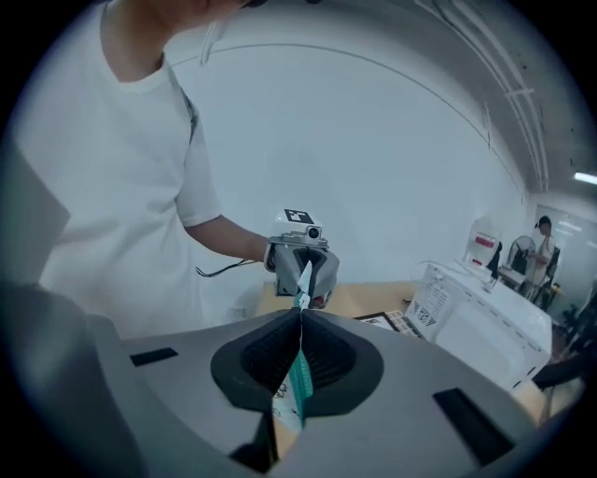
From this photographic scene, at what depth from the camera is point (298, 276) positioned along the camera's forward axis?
0.141m

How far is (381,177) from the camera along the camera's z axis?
0.702 meters

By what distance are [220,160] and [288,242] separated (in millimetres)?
711

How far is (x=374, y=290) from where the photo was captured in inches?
26.35

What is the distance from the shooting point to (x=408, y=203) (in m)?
0.756

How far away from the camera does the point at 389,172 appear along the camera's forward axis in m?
0.695

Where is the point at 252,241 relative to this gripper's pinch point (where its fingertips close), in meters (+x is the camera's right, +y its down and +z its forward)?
(-0.110, -0.051, 0.220)

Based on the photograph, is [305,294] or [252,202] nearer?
[305,294]

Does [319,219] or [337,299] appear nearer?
[337,299]

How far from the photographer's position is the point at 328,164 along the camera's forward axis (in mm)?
671

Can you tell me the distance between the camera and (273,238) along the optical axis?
0.240m

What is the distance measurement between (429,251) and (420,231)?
8.97 inches

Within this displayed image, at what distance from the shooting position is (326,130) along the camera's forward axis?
24.24 inches

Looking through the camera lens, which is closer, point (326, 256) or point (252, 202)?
point (326, 256)

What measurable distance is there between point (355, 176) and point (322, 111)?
0.397 metres

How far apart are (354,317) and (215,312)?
3.045ft

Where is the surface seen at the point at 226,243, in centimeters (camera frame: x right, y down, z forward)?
(-18.3, 0.6, 31.9)

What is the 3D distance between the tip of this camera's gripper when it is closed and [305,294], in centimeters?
2.2

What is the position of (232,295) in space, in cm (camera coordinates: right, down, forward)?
(-44.1, 35.4, 82.4)

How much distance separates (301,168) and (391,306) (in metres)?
0.792

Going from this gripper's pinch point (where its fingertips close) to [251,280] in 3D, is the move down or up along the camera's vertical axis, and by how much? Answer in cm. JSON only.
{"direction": "down", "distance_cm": 18.6}

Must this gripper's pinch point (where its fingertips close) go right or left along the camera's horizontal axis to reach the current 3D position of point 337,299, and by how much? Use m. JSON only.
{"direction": "right", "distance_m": 0.169}

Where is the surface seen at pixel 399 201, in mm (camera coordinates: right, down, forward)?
(607, -243, 748)

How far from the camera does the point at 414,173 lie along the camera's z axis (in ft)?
2.298

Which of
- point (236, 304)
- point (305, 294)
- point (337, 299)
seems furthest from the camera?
point (236, 304)

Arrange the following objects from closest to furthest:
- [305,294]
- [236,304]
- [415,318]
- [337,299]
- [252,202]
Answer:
[305,294] < [415,318] < [337,299] < [252,202] < [236,304]

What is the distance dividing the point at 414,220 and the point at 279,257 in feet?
3.309
